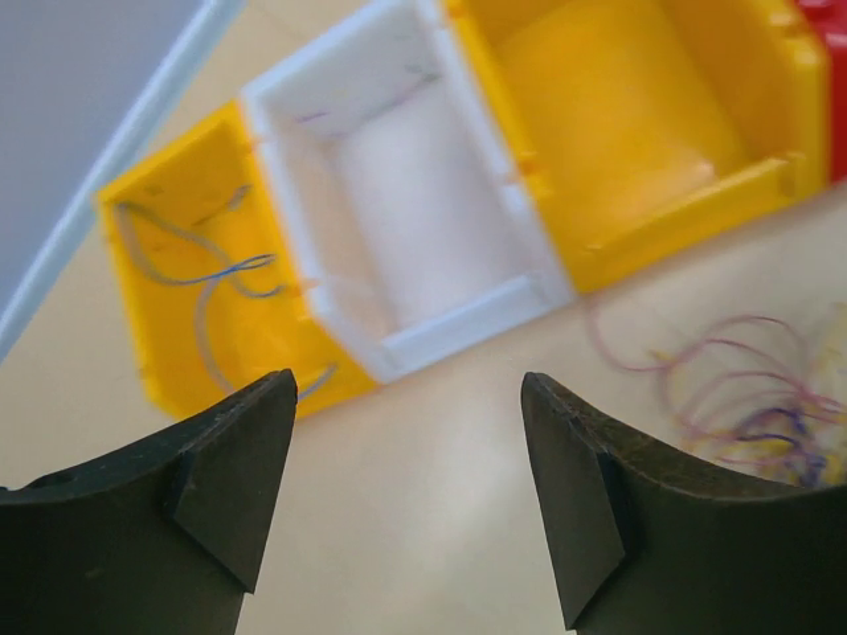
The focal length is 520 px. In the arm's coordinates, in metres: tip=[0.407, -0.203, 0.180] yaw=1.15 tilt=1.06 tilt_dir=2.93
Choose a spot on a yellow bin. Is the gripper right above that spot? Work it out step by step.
Yellow bin: at (663, 122)
Spot straight below the gripper: (516, 386)
Gap right in the image ≈ 0.088 m
Gap up in the image ≈ 0.143 m
Image right, in the arm's axes = (cos(yaw), sin(yaw)) = (cos(1.15), sin(1.15)) = (0.408, 0.913)
Image up, in the arm's axes = (-sin(yaw), cos(yaw)) = (-0.913, 0.408)
Move = gap right · image right + gap up · image up = 0.088 · (0.408, 0.913) + 0.143 · (-0.913, 0.408) = (-0.095, 0.139) m
Target = tip + move = (0.407, -0.203) + (-0.095, 0.139) = (0.312, -0.064) m
Length of the move = √((-0.095)² + 0.139²) = 0.168 m
Lined up (within 0.02 m)? 0.168 ≥ 0.02, so no
